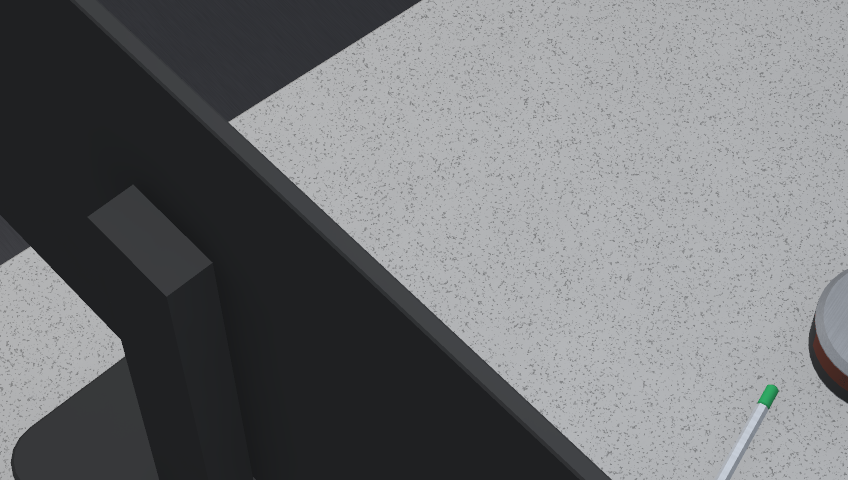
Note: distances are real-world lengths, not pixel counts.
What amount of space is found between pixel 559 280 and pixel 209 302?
0.35m

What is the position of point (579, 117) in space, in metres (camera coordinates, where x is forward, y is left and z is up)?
(1.259, -0.095, 0.075)

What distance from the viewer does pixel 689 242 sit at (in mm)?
1208

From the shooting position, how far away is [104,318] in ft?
3.59

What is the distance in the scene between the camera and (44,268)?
1.20 m

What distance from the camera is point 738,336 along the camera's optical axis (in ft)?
3.85

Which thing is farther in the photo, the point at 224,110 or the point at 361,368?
the point at 224,110

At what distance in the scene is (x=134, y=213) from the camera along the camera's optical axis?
2.911 ft

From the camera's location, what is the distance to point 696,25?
1297mm

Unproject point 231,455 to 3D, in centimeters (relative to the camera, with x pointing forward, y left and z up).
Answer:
(101.0, 9.5, -10.6)

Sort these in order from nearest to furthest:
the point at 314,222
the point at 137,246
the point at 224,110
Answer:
the point at 314,222 → the point at 137,246 → the point at 224,110

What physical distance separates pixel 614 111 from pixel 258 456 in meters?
0.37

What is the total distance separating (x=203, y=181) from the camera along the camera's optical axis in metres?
0.82

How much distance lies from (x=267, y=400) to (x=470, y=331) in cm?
25.6

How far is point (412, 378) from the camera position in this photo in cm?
76.8

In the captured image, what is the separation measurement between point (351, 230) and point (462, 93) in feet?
0.40

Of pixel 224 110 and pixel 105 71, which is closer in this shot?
pixel 105 71

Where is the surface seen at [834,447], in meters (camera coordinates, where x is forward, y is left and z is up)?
(1.134, -0.227, -0.115)

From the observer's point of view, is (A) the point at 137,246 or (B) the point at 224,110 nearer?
(A) the point at 137,246

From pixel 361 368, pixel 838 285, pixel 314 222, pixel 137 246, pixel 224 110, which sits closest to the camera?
pixel 314 222

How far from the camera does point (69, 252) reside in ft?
3.50

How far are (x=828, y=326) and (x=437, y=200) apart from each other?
245mm

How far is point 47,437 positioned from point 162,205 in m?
0.29
